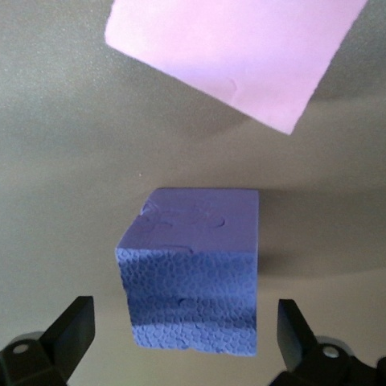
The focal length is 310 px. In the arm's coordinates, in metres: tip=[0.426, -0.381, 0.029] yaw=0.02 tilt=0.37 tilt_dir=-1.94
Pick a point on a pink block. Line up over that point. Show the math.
Pink block: at (227, 57)
Going straight down, the gripper lands at: (186, 314)
Error right in the picture ≈ 0.022 m
Error up in the picture ≈ 0.125 m
Picture right, in the arm's axes = (cos(yaw), sin(yaw)) = (cos(0.02), sin(0.02)) = (1.000, 0.020)
Picture up, in the arm's axes = (-sin(yaw), cos(yaw)) = (-0.020, 1.000)
Move = error right × picture right + error up × picture up = 0.022 × (1.000, 0.020) + 0.125 × (-0.020, 1.000) = (0.019, 0.125) m
New position = tip + move = (0.426, -0.381) + (0.019, 0.125) = (0.445, -0.256) m
Length of the move = √(0.019² + 0.125²) = 0.126 m
Lined up before the move (within 0.02 m)? 0.126 ≥ 0.02, so no
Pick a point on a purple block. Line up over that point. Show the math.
Purple block: at (192, 269)
Going straight down, the gripper lands at: (186, 314)
Error right in the picture ≈ 0.009 m
Error up in the picture ≈ 0.048 m
Picture right, in the arm's axes = (cos(yaw), sin(yaw)) = (cos(0.02), sin(0.02)) = (1.000, 0.020)
Picture up, in the arm's axes = (-sin(yaw), cos(yaw)) = (-0.020, 1.000)
Move = error right × picture right + error up × picture up = 0.009 × (1.000, 0.020) + 0.048 × (-0.020, 1.000) = (0.008, 0.048) m
New position = tip + move = (0.426, -0.381) + (0.008, 0.048) = (0.434, -0.333) m
Length of the move = √(0.008² + 0.048²) = 0.049 m
Lined up before the move (within 0.02 m)? 0.049 ≥ 0.02, so no
